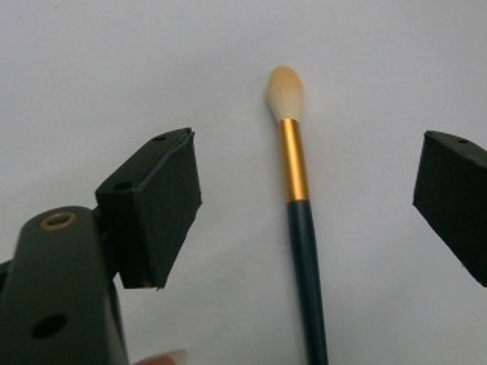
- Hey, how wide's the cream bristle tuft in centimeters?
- about 2.0 centimeters
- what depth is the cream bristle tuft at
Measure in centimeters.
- about 18.4 centimeters
